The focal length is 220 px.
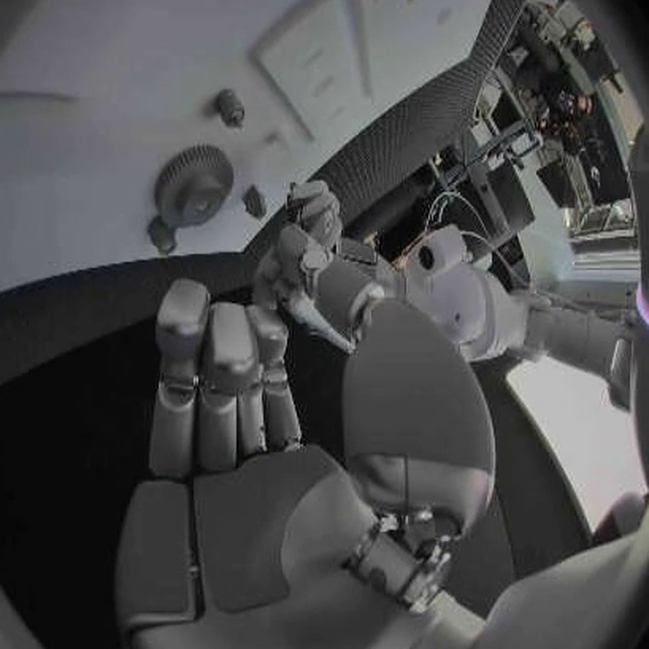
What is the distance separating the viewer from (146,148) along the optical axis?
0.076 meters

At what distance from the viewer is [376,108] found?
0.601ft

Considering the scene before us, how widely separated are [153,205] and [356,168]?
296 millimetres

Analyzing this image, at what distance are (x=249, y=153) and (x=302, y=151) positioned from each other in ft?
0.209

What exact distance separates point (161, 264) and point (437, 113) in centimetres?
43.9

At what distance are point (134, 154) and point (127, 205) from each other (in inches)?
1.35

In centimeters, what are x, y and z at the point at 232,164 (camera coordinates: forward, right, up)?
(14.1, -7.0, 10.2)

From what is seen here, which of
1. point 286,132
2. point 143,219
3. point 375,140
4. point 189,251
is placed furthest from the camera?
point 375,140

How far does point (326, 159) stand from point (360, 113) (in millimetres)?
63

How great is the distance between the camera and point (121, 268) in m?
0.132

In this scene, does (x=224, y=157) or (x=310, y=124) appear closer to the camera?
(x=224, y=157)

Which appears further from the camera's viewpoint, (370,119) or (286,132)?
(370,119)

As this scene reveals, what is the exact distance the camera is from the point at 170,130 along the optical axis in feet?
0.262

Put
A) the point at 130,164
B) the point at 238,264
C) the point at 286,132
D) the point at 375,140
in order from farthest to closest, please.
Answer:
1. the point at 238,264
2. the point at 375,140
3. the point at 286,132
4. the point at 130,164

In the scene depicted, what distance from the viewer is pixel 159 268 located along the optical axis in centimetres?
18.1

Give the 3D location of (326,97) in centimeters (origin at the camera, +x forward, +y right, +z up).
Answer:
(13.0, 0.5, 14.0)

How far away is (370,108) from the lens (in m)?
0.178

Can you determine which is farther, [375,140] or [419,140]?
[419,140]

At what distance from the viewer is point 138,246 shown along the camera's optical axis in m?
0.128

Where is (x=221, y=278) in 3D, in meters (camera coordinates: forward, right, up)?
(0.331, -0.174, 0.063)

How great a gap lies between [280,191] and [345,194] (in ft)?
0.636

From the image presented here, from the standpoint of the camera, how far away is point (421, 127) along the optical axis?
0.291 metres

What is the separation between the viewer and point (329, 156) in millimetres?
226
